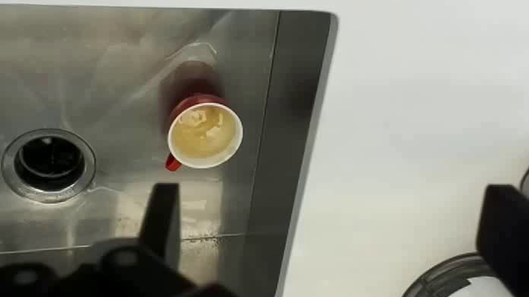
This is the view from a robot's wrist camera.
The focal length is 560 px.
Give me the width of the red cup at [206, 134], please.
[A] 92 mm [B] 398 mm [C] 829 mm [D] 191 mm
A
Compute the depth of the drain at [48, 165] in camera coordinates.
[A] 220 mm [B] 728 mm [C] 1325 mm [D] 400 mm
B
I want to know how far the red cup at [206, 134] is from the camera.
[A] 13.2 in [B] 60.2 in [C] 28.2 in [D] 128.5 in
C
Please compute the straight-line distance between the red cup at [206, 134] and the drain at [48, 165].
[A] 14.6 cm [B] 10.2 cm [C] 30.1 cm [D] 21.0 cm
D
